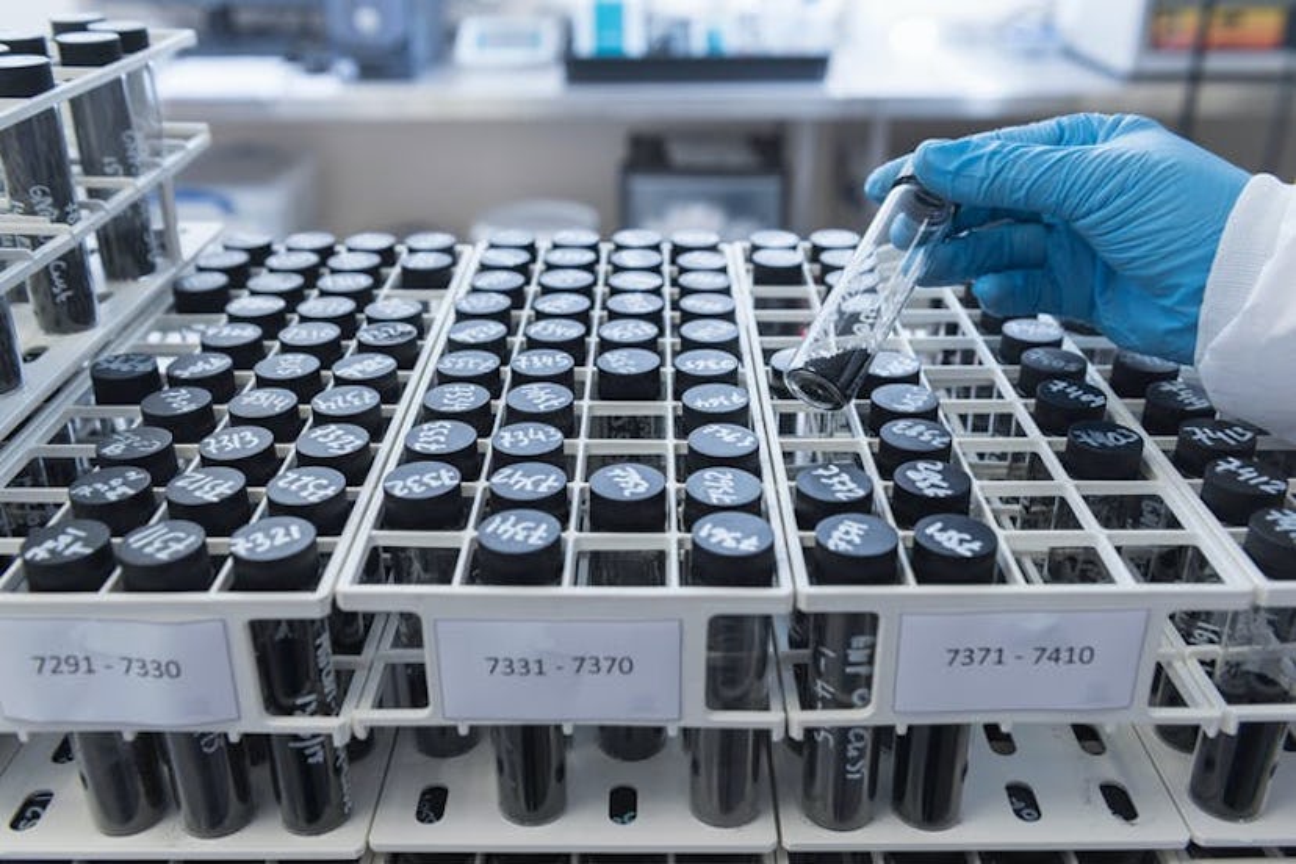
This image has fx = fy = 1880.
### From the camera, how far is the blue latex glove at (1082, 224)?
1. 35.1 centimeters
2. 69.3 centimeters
2

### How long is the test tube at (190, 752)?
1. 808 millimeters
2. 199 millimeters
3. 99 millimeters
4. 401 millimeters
3

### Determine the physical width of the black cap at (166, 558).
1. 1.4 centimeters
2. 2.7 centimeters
2

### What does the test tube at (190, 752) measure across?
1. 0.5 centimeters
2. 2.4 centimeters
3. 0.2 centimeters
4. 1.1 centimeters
2

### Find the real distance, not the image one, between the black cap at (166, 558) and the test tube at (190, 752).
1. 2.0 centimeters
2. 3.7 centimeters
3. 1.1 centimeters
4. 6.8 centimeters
4

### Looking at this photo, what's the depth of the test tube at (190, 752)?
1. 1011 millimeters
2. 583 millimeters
2

